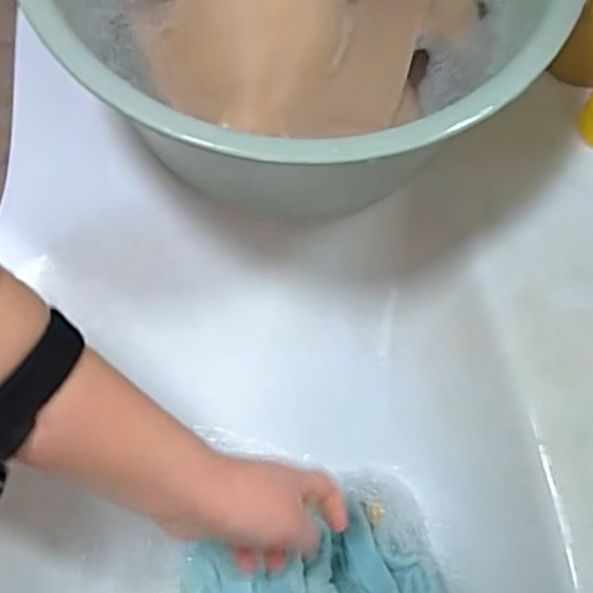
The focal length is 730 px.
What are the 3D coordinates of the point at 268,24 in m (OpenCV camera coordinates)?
(-0.017, -0.156, 0.456)

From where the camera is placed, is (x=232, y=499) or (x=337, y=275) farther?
(x=337, y=275)

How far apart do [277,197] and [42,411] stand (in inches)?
8.99

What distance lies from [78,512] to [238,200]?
226 mm

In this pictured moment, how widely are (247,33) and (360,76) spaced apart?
0.07 metres

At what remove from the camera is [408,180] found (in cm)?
48.6

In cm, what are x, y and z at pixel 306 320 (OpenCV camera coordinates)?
(0.6, 1.9, 49.9)

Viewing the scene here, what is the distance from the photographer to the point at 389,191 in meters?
0.49

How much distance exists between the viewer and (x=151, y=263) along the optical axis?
494 mm

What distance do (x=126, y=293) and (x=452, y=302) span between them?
0.713ft

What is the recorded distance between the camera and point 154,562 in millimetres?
476

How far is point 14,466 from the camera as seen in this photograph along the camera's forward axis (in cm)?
42.2

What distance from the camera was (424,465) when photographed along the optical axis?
0.50 meters

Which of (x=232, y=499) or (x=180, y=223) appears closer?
(x=232, y=499)

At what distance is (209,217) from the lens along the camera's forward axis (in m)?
0.49

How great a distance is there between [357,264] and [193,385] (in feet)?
0.48

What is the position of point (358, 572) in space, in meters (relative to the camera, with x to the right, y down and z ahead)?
(0.044, 0.196, 0.491)

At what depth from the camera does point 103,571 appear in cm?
45.1

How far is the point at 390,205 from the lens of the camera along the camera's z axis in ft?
1.60

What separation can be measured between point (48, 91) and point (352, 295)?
229 millimetres
